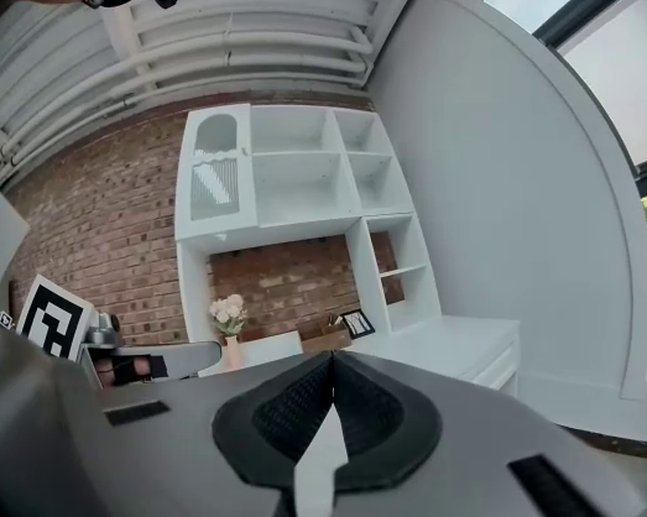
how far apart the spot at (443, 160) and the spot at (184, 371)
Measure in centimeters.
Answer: Roughly 125.8 centimeters.
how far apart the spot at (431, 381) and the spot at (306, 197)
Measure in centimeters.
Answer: Roughly 99.1 centimeters.
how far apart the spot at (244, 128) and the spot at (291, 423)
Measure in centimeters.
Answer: Roughly 95.5 centimeters.
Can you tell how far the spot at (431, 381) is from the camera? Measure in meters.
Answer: The spot at (431, 381) sits about 0.062 meters away.
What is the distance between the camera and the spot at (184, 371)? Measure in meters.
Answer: Close to 0.132 meters.
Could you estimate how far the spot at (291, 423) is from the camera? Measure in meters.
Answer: Maybe 0.066 meters.
